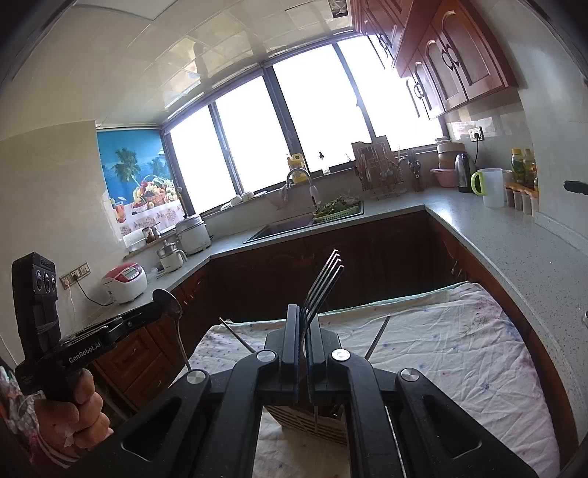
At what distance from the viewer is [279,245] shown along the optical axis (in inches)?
53.74

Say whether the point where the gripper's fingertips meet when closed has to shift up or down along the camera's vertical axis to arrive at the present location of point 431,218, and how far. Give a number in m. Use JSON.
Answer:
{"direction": "up", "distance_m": 0.202}

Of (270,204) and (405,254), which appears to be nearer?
(405,254)

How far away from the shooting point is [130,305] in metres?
1.05

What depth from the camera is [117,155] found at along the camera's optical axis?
56.08 inches

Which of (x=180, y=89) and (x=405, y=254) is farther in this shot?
(x=180, y=89)

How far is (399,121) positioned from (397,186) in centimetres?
63.5

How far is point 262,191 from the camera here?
79.93 inches

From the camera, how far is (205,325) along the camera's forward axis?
1361mm

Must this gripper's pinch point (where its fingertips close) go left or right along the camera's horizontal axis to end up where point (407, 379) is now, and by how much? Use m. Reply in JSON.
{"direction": "right", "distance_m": 0.036}

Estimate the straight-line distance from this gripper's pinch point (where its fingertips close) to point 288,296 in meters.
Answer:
1.39

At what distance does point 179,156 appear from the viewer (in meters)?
2.12

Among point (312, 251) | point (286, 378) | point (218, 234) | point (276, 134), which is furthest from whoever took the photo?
point (218, 234)

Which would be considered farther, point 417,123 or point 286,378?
point 417,123

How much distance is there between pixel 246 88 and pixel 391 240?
6.148 feet

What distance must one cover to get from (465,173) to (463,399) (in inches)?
46.91

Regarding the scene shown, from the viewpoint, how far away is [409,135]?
150.4cm

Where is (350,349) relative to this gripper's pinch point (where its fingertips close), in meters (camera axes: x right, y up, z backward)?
(0.106, -0.165, -0.302)

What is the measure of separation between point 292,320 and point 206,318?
1.48 metres

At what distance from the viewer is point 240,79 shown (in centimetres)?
162.6

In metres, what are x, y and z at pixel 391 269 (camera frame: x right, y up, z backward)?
(0.535, -0.099, -1.235)

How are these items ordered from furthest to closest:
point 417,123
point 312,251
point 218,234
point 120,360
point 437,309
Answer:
point 218,234 → point 417,123 → point 312,251 → point 120,360 → point 437,309

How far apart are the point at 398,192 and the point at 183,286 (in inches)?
60.85

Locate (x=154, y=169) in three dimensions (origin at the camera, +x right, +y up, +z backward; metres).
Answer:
(-1.489, 0.859, -1.882)

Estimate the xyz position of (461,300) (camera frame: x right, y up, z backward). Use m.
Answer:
(0.371, -0.109, -0.410)

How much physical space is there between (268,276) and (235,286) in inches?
11.94

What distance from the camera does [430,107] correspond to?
101.1 cm
